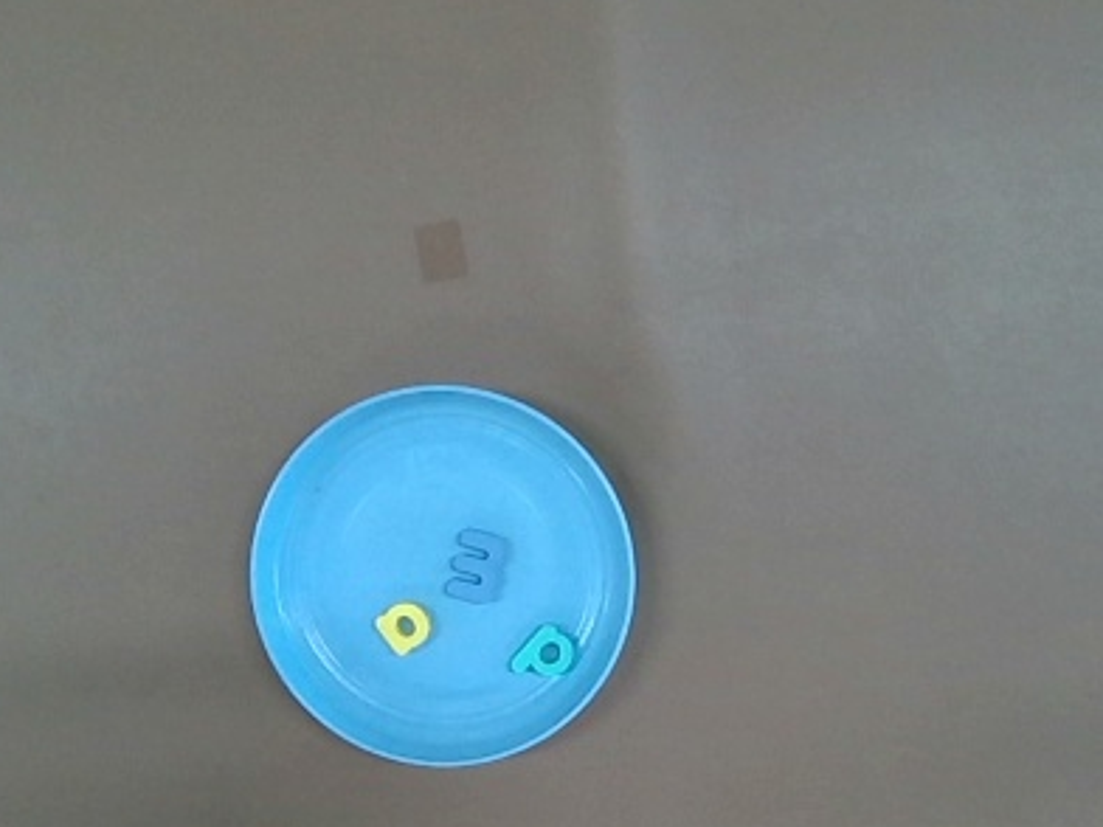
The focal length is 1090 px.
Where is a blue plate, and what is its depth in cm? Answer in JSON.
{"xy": [443, 547], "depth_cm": 57.7}
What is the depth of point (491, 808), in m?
0.60
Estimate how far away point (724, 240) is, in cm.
56.2
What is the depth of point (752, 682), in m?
0.59
